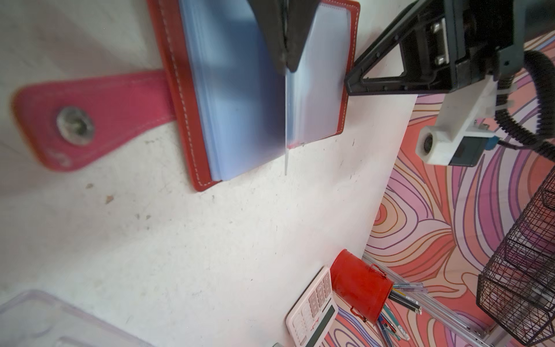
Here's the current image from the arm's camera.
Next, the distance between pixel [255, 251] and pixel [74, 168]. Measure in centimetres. 14.8 cm.
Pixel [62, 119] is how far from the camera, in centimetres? 7.2 cm.
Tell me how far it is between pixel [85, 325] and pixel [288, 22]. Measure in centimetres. 16.5 cm.
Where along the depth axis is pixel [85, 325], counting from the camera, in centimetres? 10.2 cm.
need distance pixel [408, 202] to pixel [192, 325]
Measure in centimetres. 63.6 cm.
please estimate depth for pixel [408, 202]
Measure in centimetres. 60.7 cm.
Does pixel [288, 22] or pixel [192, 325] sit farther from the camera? Pixel [192, 325].
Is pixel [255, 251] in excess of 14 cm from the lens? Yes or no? Yes.
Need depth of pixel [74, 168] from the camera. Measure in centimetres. 7.9 cm.
